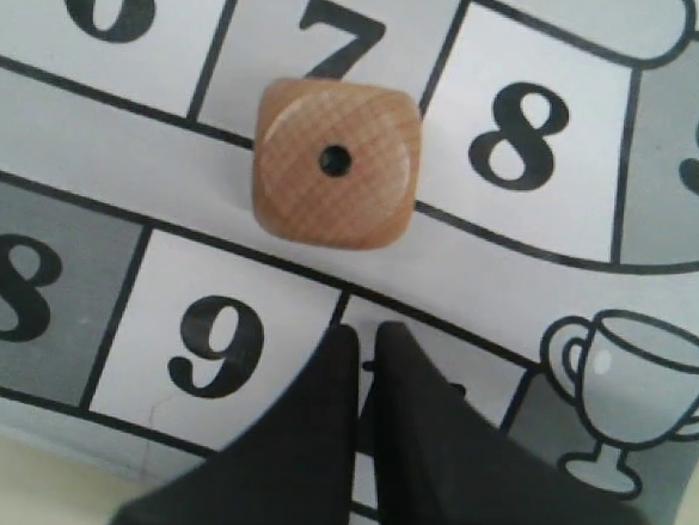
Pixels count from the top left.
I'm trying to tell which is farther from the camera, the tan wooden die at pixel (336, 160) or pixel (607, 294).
pixel (607, 294)
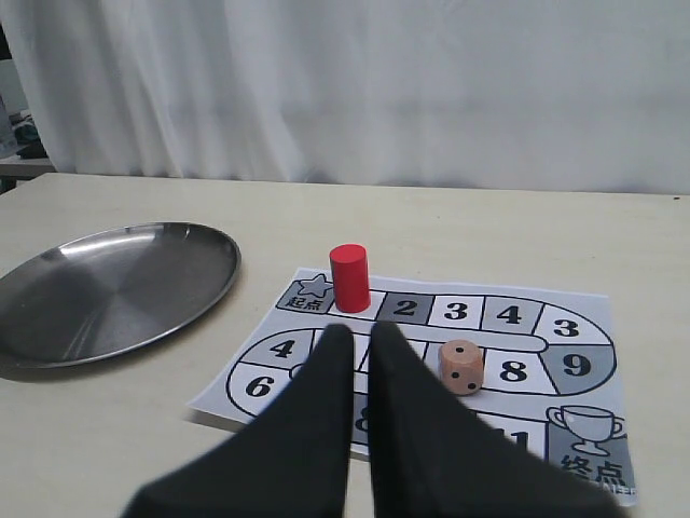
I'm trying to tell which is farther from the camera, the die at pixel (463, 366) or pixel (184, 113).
pixel (184, 113)
